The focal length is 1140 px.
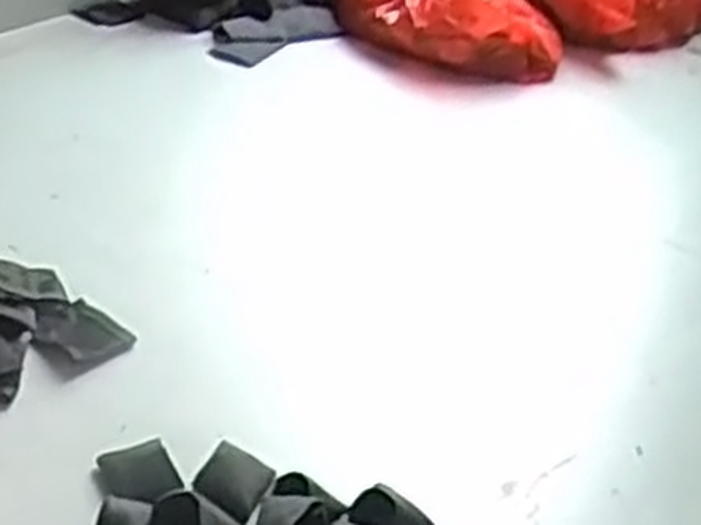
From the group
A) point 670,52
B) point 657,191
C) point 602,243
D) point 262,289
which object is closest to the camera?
point 262,289

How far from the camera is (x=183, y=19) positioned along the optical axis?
111.1 centimetres

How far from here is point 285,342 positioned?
2.365ft

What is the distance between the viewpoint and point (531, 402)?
693mm

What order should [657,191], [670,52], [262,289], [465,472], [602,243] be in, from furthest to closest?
[670,52], [657,191], [602,243], [262,289], [465,472]

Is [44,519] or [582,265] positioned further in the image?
[582,265]

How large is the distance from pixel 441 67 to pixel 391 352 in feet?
1.461

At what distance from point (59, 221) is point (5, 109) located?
0.160 metres

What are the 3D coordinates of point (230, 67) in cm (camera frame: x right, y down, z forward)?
(-11.0, -17.9, 104.7)

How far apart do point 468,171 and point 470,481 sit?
1.272ft

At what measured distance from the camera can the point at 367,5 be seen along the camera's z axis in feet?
3.699

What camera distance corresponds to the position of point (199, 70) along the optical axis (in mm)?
1032

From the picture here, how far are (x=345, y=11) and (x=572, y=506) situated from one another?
65.4cm

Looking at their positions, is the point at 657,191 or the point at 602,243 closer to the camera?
the point at 602,243

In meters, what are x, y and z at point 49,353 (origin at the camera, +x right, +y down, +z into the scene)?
(-0.180, 0.055, 0.671)

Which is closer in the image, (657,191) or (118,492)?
(118,492)

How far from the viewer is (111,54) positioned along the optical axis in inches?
40.58

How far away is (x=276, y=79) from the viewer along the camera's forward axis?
103.3 centimetres

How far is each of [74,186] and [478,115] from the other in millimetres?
384

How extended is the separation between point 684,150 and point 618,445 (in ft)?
1.426

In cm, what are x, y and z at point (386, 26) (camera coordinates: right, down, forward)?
(3.4, -22.5, 110.3)

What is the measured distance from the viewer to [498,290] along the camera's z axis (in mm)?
791

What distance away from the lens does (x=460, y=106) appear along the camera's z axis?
1057mm
